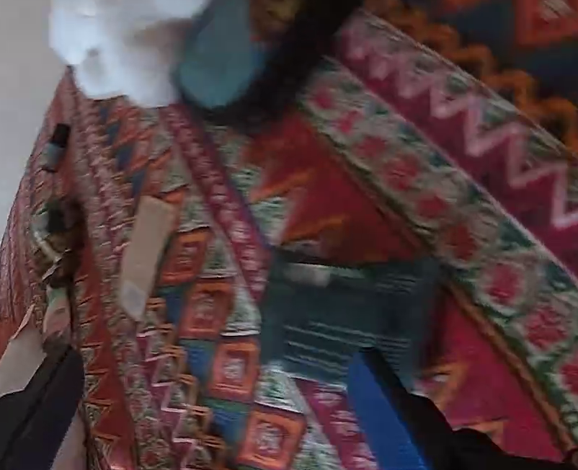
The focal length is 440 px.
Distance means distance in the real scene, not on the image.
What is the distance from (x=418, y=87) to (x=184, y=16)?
0.619 feet

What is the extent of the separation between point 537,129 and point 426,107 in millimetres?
46

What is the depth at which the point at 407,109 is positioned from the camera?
0.540 feet

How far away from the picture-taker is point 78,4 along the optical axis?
0.28 meters

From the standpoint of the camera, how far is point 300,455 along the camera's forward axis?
173 mm

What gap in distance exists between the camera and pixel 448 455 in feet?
0.24

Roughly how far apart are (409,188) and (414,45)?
5.9cm

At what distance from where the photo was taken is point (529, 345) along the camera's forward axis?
0.383 feet

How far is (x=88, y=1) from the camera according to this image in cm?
27.6

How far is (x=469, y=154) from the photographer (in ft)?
0.47

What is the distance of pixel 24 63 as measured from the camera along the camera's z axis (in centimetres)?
60.1

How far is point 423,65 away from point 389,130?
0.03 meters

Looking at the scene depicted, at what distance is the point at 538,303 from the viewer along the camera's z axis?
11.7 centimetres

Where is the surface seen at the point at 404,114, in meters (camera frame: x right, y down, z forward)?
(0.046, -0.046, 0.165)

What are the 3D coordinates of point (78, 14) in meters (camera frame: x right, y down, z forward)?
(-0.157, -0.174, 0.287)

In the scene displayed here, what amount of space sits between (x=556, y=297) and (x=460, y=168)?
5.5 cm

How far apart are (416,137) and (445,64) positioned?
0.101ft

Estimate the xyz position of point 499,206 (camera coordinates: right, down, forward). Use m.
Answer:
(0.069, -0.009, 0.133)
